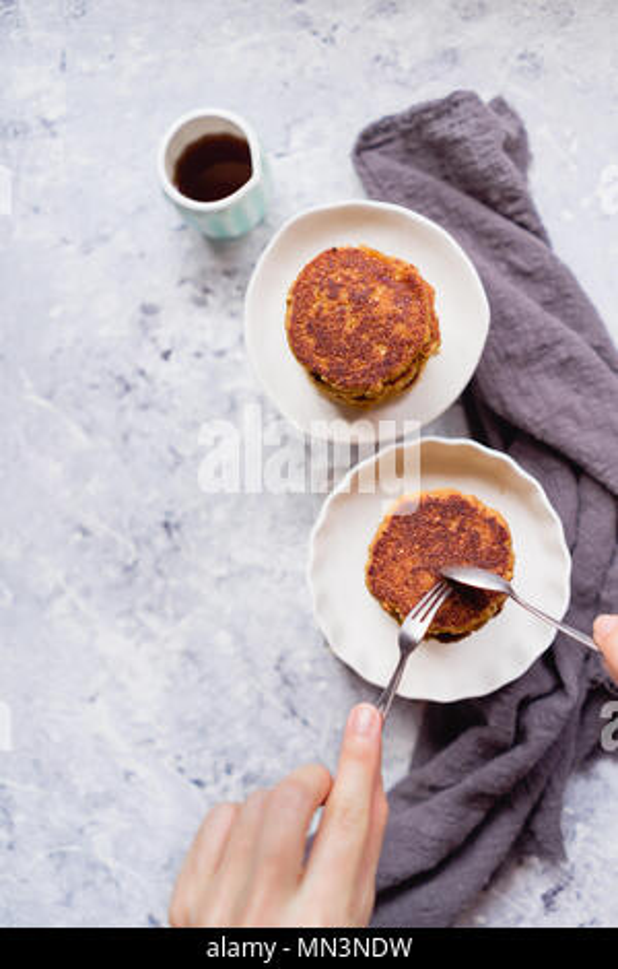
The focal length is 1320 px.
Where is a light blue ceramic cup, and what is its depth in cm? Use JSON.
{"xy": [227, 207], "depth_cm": 84.0}
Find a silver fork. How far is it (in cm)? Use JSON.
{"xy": [413, 638], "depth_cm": 79.1}
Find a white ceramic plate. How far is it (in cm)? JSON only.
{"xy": [380, 627], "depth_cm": 84.6}
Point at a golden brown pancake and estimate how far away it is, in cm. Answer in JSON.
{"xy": [361, 324], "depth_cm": 81.3}
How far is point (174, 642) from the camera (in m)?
0.910
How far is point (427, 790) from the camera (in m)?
0.873
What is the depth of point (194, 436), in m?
0.911
